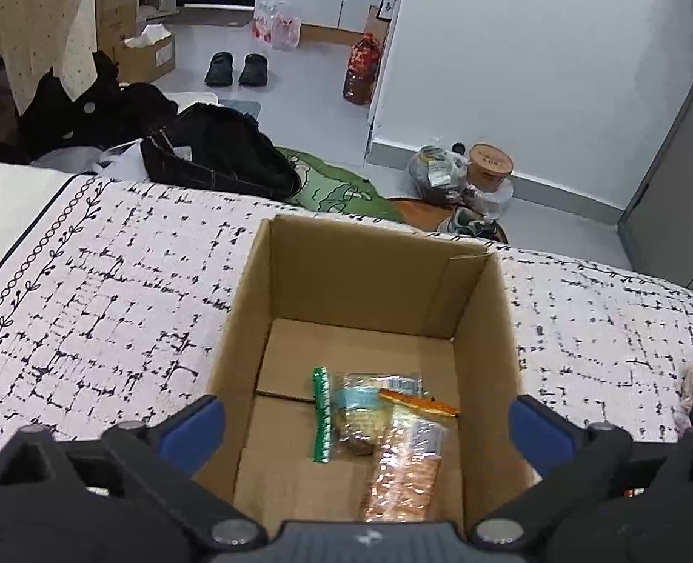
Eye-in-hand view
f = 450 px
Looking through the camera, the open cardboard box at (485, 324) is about 11 in away.
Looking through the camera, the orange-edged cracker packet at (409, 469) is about 9 in away.
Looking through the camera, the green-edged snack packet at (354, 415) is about 10 in away.
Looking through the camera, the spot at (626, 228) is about 52 in away.
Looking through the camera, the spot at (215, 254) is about 15 in away.
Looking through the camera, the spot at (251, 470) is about 10 in away.
